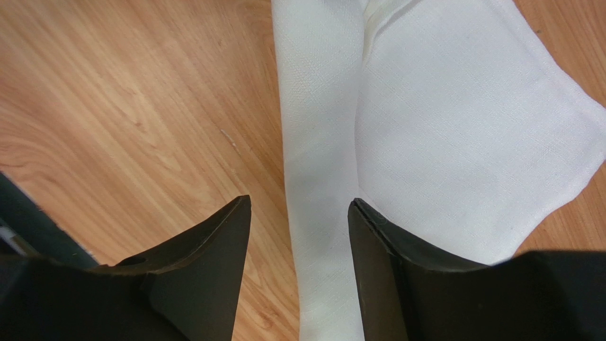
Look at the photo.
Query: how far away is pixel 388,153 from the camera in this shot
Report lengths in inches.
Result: around 7.7 inches
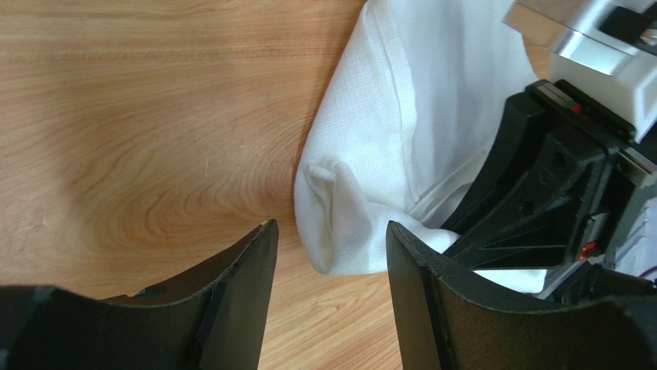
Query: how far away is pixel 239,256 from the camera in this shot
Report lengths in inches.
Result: around 4.0 inches
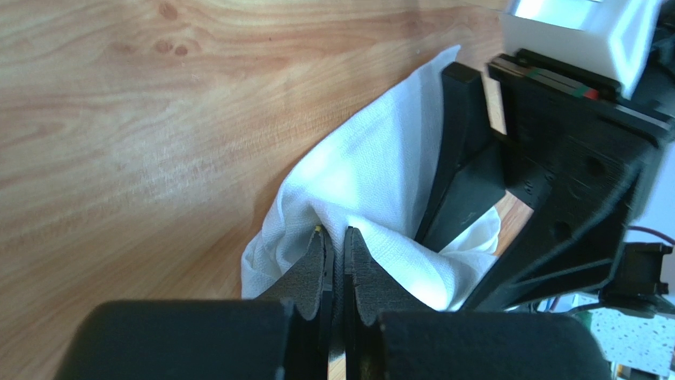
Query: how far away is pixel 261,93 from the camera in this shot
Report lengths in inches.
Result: around 5.3 inches
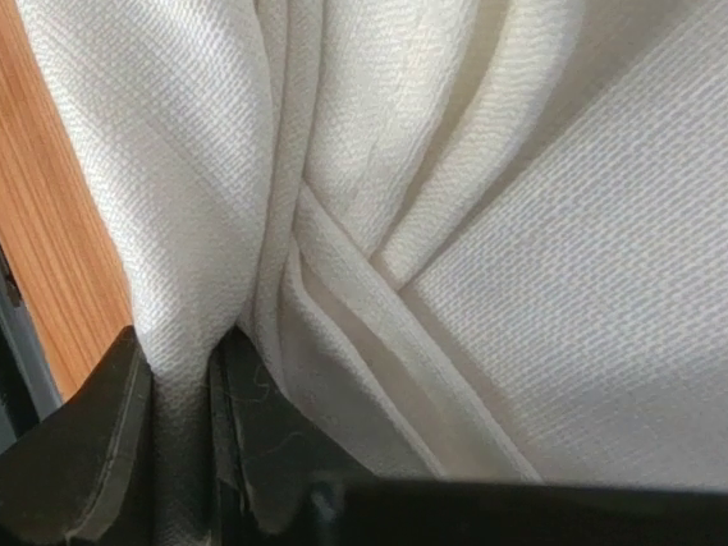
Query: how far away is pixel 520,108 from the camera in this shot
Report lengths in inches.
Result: around 4.0 inches
